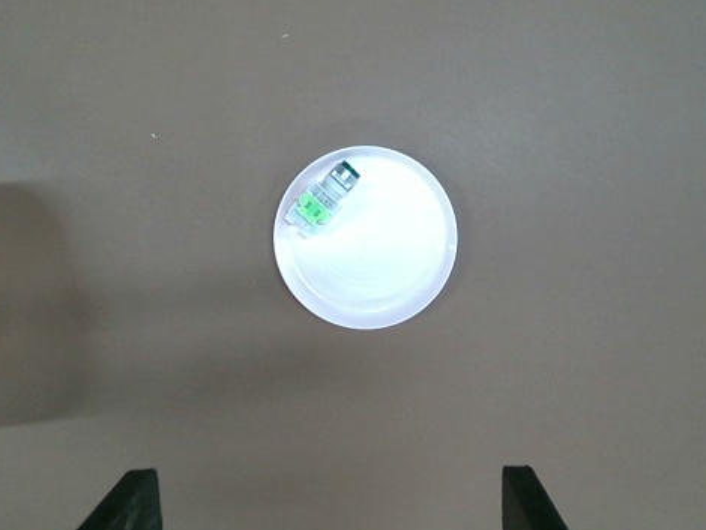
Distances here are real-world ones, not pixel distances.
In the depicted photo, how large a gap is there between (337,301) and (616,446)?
0.340 meters

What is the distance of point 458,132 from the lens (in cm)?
58.4

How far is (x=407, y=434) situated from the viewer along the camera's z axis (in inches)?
24.51

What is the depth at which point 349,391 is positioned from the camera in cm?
61.9

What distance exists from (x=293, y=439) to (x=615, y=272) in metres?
0.383

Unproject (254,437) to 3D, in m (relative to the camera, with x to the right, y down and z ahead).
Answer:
(-0.106, 0.187, 0.629)

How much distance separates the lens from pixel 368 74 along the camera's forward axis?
1.904 ft

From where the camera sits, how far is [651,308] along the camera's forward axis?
597 mm

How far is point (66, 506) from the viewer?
646 mm

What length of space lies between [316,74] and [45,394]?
445 millimetres

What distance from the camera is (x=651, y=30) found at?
1.853ft

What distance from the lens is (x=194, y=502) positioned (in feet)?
2.100

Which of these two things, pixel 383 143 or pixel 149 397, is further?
pixel 149 397

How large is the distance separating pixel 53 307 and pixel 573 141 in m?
0.566

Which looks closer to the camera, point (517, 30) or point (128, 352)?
point (517, 30)

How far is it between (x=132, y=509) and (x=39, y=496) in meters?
0.625

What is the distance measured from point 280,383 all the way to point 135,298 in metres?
0.176

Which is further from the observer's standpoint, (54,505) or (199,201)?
(54,505)

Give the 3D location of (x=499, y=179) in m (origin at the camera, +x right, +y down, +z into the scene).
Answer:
(0.149, -0.087, 0.587)

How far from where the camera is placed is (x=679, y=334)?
599 mm

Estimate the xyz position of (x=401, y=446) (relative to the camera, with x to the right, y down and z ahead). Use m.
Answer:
(0.053, 0.196, 0.624)
